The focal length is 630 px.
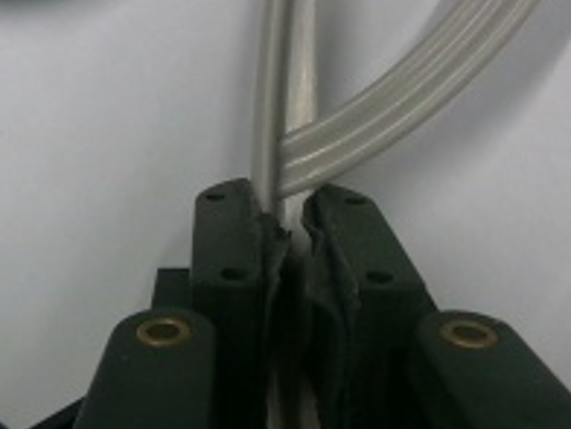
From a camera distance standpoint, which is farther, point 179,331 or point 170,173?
point 170,173

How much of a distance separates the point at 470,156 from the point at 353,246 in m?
0.037

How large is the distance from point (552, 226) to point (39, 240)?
3.66 inches

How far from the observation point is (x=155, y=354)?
0.070 meters

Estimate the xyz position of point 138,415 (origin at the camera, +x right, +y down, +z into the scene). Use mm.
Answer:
(-15, 20, 61)

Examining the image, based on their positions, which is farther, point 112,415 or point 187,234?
point 187,234

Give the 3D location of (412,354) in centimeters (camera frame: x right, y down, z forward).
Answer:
(1.5, 1.7, 7.7)

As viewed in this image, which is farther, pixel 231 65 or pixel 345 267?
pixel 231 65

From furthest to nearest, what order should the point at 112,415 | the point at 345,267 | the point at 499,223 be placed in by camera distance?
the point at 499,223 → the point at 345,267 → the point at 112,415

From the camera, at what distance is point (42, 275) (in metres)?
0.119

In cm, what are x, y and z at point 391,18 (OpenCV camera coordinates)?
(1.9, -3.5, 11.8)

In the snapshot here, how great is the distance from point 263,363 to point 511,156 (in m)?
0.058

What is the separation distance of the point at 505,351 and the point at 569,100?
56 mm

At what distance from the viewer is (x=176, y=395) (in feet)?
0.209

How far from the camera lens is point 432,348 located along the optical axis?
0.241 ft

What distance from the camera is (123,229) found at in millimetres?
118

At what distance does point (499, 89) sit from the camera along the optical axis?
0.113 meters

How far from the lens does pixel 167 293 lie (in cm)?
9.0

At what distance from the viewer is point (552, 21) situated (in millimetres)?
114

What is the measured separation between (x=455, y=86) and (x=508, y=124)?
1.8 centimetres

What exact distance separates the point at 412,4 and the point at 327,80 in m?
0.025

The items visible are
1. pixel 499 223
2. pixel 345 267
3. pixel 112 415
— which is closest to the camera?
pixel 112 415

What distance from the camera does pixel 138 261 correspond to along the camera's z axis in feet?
0.383
